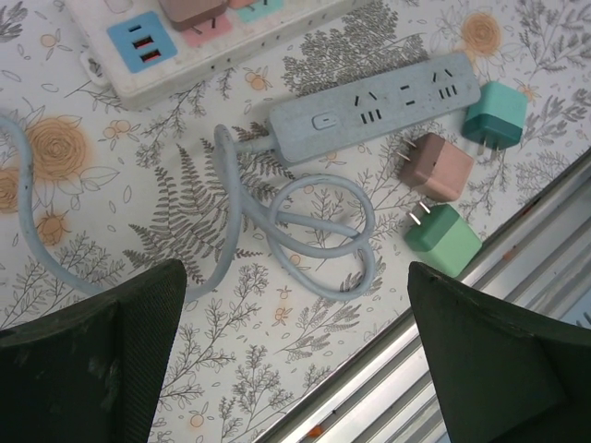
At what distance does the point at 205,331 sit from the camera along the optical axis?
26.5 cm

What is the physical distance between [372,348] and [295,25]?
0.846 feet

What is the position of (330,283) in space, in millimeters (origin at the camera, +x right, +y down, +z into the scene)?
(30, 49, 286)

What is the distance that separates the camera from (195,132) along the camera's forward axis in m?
0.272

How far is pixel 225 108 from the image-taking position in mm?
277

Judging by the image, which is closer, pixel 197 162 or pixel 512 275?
pixel 197 162

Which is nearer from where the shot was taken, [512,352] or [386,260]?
[512,352]

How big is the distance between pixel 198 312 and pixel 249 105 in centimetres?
16.2

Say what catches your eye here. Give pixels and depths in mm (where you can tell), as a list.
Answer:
- grey-blue power strip (379, 106): 272 mm
- coiled cable (314, 232)

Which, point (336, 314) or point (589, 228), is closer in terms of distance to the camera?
point (336, 314)

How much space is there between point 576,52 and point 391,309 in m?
0.310

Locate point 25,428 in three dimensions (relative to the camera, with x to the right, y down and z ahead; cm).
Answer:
(-5.0, 3.9, 6.7)

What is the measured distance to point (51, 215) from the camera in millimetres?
249

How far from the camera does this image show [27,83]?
251 millimetres

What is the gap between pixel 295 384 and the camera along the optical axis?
0.905ft

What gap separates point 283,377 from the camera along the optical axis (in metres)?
0.274

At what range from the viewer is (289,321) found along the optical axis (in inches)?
10.93

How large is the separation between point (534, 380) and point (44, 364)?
9.3 centimetres
